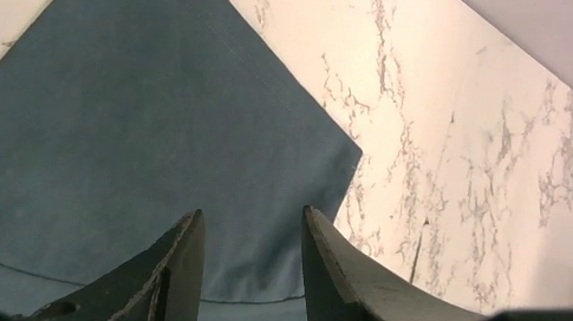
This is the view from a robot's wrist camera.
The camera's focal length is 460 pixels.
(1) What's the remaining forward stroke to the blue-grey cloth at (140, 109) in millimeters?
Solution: ~99 mm
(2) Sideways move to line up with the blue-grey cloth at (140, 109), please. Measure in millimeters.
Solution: 60 mm to the left
